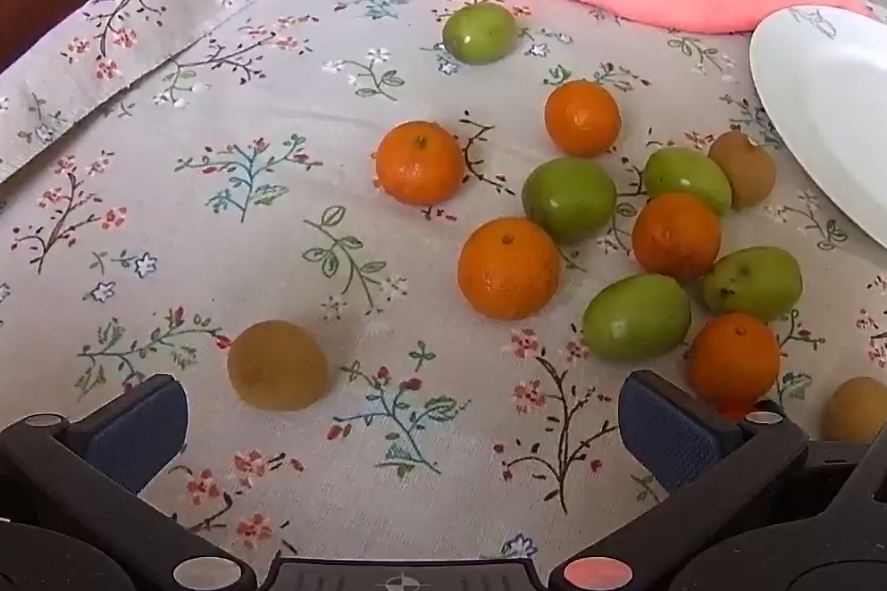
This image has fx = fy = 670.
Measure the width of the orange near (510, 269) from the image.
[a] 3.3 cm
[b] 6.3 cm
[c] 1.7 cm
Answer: [a]
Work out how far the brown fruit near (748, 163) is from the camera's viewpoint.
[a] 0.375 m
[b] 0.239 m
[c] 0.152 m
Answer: [b]
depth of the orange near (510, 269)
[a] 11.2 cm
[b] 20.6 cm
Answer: [b]
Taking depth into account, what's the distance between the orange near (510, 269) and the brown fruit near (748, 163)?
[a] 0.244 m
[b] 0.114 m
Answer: [b]
